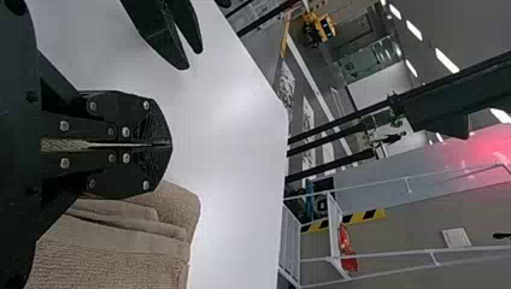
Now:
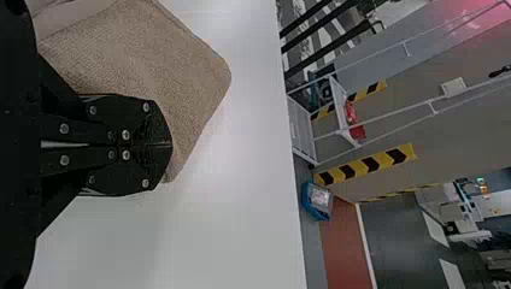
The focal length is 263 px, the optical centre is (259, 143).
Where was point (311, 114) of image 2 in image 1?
[302, 226]
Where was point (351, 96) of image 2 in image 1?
[346, 217]
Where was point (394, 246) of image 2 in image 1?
out of view
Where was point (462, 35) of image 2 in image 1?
[463, 185]
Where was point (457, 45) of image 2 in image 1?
[458, 192]
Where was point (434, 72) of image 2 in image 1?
[434, 215]
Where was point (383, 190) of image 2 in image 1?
out of view
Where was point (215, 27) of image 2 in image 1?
[209, 184]
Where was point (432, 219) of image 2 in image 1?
out of view
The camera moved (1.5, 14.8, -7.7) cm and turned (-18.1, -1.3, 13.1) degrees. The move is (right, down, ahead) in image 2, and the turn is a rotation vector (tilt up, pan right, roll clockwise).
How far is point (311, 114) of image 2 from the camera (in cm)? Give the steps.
Match in image 1: (302, 226)
Lens distortion: small
Without the rotation = (302, 226) rotated by (18.1, 1.3, -13.1) degrees = (314, 129)
Disparity in y = 129 − 114 = 15 px
Pixels from centre = 129 − 143 = -14 px
Depth = (focal length × move down − pixels from centre × move ahead) / disparity = (263 × 14.8 − (-14) × (-7.7)) / 15 = (3892.4 − 107.8) / 15 = 3784.6 / 15 = 252.3 cm
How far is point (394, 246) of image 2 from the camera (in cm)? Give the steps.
Match in image 1: out of view, so can't triangulate
Depth by eye ≈ 335.2 cm
